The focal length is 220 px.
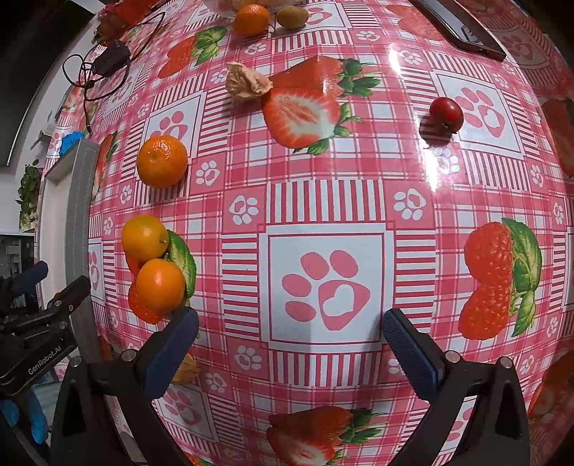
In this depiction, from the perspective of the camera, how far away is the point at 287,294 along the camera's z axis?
0.124 metres

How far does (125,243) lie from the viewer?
0.122 m

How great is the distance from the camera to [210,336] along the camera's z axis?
137 mm

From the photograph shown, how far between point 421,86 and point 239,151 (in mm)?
139

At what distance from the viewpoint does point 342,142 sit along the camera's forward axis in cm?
11.9

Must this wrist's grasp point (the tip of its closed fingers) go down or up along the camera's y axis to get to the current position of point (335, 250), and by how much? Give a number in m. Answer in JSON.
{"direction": "up", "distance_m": 0.033}

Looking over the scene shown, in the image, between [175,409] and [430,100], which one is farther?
[175,409]

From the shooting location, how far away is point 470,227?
10.0 cm

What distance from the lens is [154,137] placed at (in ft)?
0.392

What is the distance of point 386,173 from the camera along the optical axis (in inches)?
4.46

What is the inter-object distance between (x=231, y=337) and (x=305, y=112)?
0.154m

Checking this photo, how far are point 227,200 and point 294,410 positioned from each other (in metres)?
0.149

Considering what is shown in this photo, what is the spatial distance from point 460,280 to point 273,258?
11.4 centimetres

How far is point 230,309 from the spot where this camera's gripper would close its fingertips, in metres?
0.039

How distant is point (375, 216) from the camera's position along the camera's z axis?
115 millimetres

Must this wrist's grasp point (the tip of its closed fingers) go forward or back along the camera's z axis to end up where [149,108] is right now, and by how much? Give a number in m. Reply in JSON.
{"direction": "forward", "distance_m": 0.033}

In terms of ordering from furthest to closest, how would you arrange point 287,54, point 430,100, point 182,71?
1. point 182,71
2. point 287,54
3. point 430,100

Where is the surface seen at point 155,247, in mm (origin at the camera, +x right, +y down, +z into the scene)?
(-88, 2, 126)

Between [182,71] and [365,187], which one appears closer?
[365,187]

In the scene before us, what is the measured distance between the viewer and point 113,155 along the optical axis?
0.173 metres

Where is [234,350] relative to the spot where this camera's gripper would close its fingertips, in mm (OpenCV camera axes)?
(-37, 34, 3)

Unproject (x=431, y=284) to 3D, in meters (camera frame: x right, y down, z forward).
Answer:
(0.081, 0.023, 0.106)

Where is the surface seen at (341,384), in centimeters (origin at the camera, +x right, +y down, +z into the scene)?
(3.3, 8.8, 11.5)

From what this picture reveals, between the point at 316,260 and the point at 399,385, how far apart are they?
99 millimetres

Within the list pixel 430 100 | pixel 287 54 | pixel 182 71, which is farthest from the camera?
pixel 182 71

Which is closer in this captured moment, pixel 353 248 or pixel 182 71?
pixel 353 248

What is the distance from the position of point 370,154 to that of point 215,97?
12.8cm
